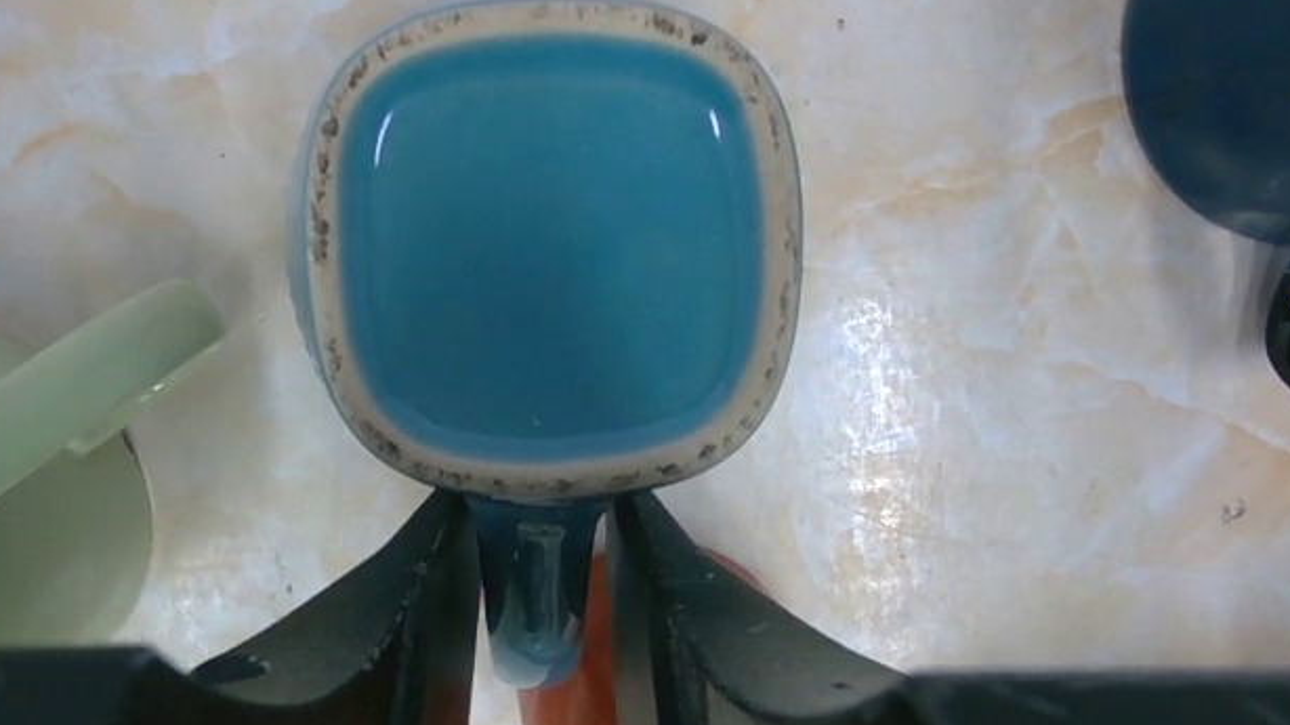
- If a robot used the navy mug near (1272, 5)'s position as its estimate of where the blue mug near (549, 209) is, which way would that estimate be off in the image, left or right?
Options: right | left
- right
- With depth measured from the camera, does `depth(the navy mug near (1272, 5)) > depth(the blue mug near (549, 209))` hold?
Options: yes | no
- yes
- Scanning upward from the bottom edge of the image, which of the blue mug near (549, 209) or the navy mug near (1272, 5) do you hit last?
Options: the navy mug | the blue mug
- the navy mug
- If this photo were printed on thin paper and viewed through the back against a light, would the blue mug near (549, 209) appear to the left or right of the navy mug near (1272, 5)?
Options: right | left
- right
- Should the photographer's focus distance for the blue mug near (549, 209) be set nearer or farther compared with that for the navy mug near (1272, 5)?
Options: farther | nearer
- nearer
